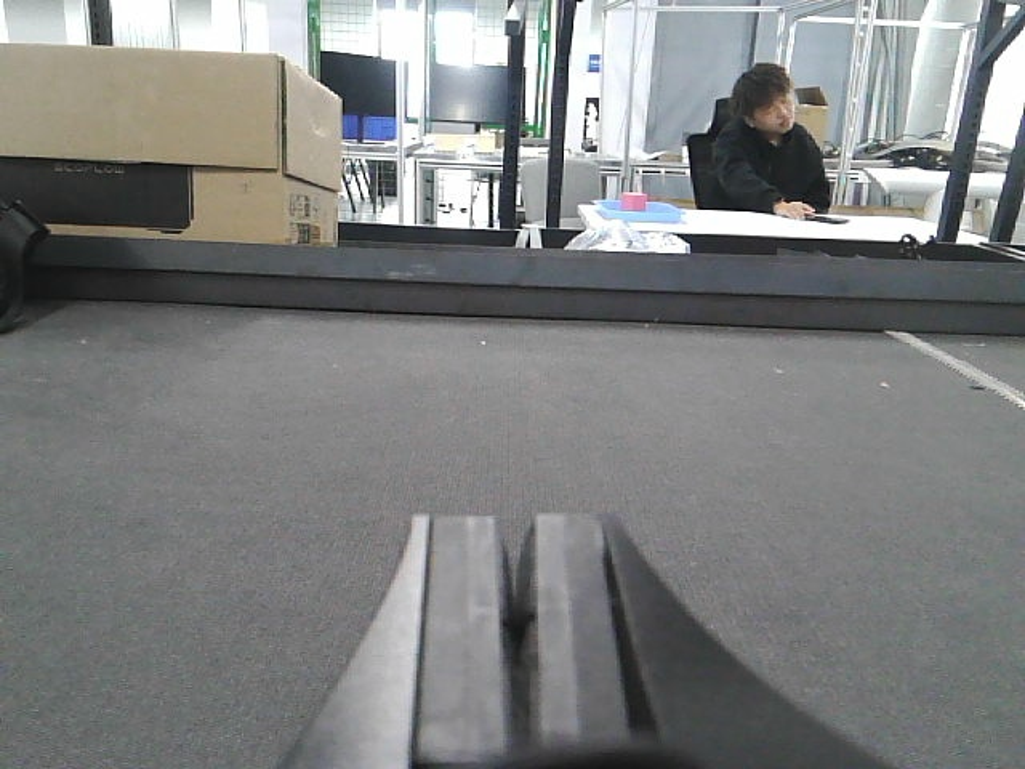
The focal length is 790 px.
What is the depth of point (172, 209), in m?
0.929
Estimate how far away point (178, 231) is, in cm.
93.5
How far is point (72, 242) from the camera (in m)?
0.912
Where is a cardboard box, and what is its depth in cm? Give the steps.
Pixel: (140, 143)
Edges: (164, 236), (173, 52)
Apparent size = sqrt((173 - 164)**2 + (236 - 52)**2) = 184 px
Real size ~ 20.5 cm
Distance from the camera = focal length * real size / apparent size = 790 * 20.5 / 184 = 88.0 cm
